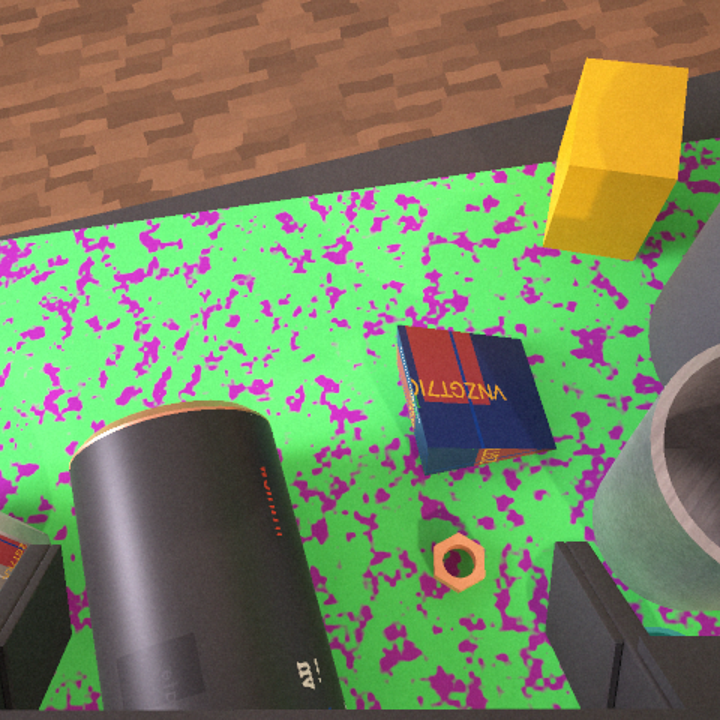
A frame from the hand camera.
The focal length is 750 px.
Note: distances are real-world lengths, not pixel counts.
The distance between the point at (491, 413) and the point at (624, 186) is 8.8cm.
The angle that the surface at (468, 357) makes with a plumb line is 53°.
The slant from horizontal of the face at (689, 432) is 86°.
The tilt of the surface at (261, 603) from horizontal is 38°.
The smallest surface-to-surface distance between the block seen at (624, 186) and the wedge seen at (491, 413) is 4.1cm.
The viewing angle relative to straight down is 23°.
